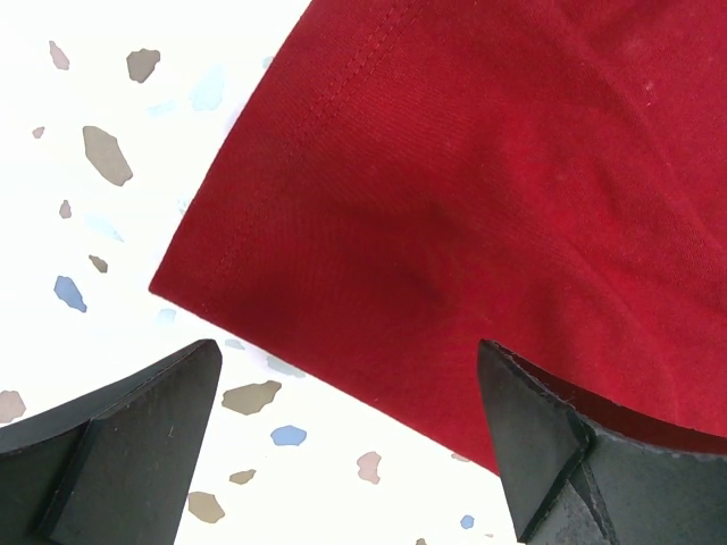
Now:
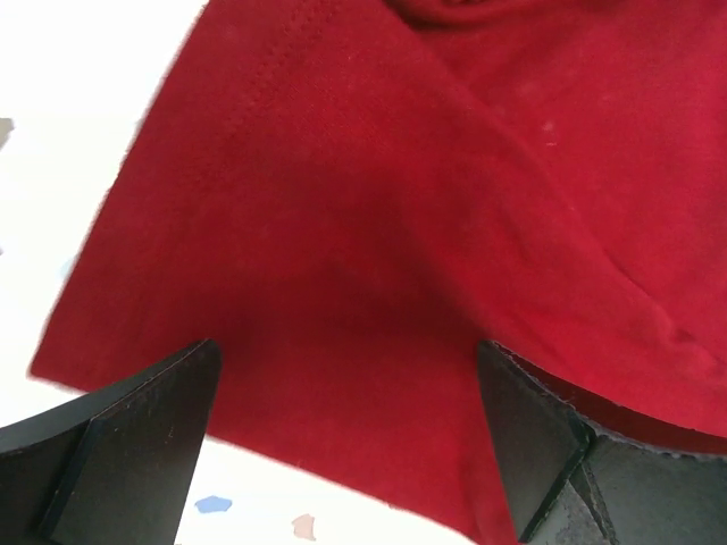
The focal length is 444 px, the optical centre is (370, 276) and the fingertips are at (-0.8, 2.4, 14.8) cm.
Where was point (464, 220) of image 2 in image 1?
[559, 170]
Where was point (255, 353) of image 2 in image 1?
[347, 289]
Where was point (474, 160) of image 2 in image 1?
[578, 111]
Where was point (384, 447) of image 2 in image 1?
[456, 393]
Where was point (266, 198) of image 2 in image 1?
[377, 137]
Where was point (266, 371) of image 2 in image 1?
[356, 307]
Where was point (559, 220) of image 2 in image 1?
[654, 175]
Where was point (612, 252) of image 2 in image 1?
[702, 211]
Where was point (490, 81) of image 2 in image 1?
[600, 37]
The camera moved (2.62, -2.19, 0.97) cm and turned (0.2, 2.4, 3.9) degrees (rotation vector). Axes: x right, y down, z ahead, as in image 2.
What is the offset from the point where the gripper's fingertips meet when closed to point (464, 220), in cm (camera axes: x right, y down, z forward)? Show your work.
Same point in image 1: (559, 170)
Lens distortion: small
Corrected for the turn = (559, 170) rotated by (-0.2, -2.4, -3.9) degrees = (530, 162)
Parallax in x = 530 − 464 = 66 px
Pixels from centre = 530 − 370 = 160 px
Depth = (focal length × move right − pixels from centre × move ahead) / parallax = (444 × 2.62 − 160 × 0.97) / 66 = (1163.28 − 155.2) / 66 = 1008.08 / 66 = 15.3 cm
Right of the camera = (x − centre x) × depth / focal length = (464 − 370) × 15.3 / 444 = 3.2 cm
Down from the camera = (y − centre y) × depth / focal length = (220 − 276) × 15.3 / 444 = -1.9 cm
Offset = (right, down, depth) − fingertips = (3.2, -1.9, 15.3) − (-0.8, 2.4, 14.8) = (4.0, -4.3, 0.5) cm
Is that point where the fingertips would close? no
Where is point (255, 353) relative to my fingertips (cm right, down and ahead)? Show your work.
Same point in image 1: (347, 289)
Lens distortion: small
Corrected for the turn = (347, 289) rotated by (-0.2, -2.4, -3.9) degrees = (329, 293)
Parallax in x = 329 − 255 = 74 px
Pixels from centre = 329 − 370 = -41 px
Depth = (focal length × move right − pixels from centre × move ahead) / parallax = (444 × 2.62 − (-41) × 0.97) / 74 = (1163.28 − (-39.77)) / 74 = 1203.05 / 74 = 16.3 cm
Right of the camera = (x − centre x) × depth / focal length = (255 − 370) × 16.3 / 444 = -4.2 cm
Down from the camera = (y − centre y) × depth / focal length = (353 − 276) × 16.3 / 444 = 2.8 cm
Offset = (right, down, depth) − fingertips = (-4.2, 2.8, 16.3) − (-0.8, 2.4, 14.8) = (-3.4, 0.4, 1.5) cm
Is that point where the fingertips would close? maybe
